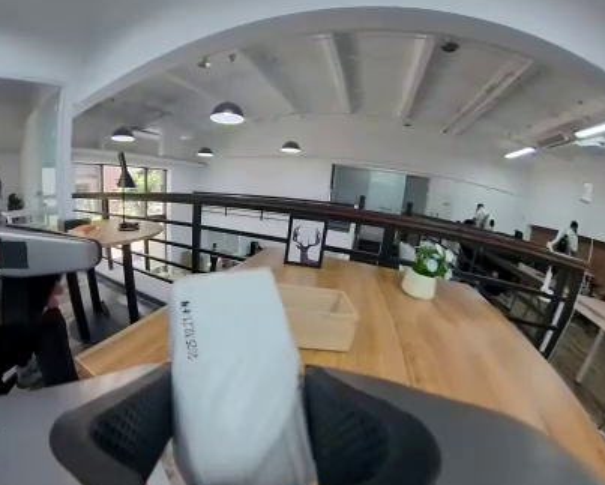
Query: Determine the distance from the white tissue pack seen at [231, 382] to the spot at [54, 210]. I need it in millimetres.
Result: About 3470mm.
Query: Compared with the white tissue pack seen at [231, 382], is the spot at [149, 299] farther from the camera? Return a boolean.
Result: True
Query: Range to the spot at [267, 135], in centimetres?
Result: About 625.0cm.
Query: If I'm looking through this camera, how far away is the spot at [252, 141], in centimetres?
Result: About 634.3cm.
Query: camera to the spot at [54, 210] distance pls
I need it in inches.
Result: About 69.0in.
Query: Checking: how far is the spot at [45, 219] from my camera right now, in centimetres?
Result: About 183.7cm.
